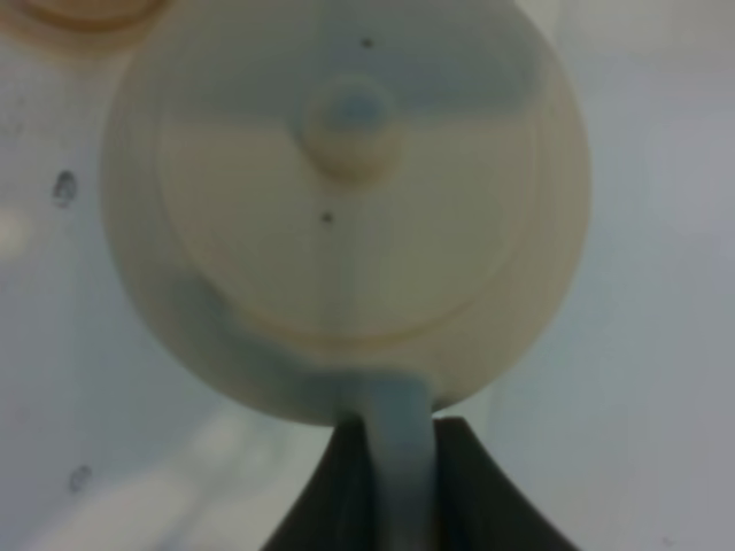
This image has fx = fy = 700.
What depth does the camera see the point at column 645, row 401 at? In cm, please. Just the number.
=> 36.4
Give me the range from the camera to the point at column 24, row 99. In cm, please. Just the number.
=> 15.4
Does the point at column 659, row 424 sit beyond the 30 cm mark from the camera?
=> yes
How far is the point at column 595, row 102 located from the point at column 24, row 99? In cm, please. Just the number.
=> 25.8
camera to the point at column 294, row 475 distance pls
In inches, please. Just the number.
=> 10.4
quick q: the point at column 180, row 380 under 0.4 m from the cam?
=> yes
